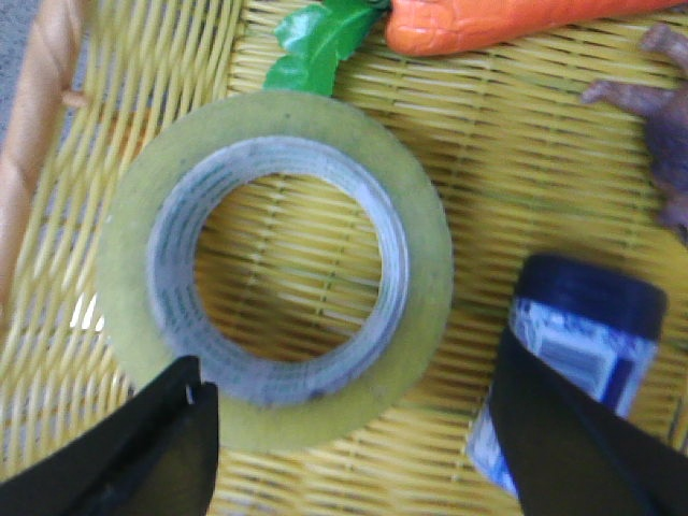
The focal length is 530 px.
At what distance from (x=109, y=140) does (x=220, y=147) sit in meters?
0.056

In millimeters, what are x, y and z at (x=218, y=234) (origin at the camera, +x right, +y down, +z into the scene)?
(-51, -5, 224)

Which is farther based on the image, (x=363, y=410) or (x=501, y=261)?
(x=501, y=261)

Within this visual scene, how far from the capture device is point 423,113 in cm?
22.4

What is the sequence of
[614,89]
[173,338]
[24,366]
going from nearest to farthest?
1. [173,338]
2. [24,366]
3. [614,89]

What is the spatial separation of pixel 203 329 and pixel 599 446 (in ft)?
0.422

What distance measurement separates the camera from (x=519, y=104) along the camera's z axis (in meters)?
0.222

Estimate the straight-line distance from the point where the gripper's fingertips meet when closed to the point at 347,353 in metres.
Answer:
0.054

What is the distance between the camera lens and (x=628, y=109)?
20.9 cm

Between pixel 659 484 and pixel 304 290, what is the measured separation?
166 millimetres

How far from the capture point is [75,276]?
0.195m

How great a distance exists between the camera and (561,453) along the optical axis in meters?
0.083

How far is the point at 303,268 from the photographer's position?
8.75 inches

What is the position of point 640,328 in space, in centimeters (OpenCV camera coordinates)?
(9.6, 2.7, 17.1)

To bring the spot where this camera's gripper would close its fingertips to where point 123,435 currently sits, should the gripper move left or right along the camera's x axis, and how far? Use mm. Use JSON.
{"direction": "left", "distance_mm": 36}

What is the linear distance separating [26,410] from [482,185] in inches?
7.55

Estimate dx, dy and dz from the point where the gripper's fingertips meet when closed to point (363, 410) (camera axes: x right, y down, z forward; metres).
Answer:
(0.004, 0.020, 0.050)

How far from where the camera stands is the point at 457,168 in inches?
8.71

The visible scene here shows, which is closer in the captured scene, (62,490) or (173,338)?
(62,490)

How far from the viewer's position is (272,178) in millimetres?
224

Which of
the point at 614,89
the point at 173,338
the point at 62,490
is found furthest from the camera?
the point at 614,89

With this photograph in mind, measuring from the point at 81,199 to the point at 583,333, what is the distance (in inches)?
7.02

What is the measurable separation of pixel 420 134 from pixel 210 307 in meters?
0.115

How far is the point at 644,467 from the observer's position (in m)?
0.069

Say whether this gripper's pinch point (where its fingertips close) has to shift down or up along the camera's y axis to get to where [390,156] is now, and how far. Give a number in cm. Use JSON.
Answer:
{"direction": "up", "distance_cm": 6.0}

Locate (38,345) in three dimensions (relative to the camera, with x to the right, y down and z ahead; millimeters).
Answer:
(-107, 35, 189)

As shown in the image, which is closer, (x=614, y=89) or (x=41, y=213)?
(x=41, y=213)
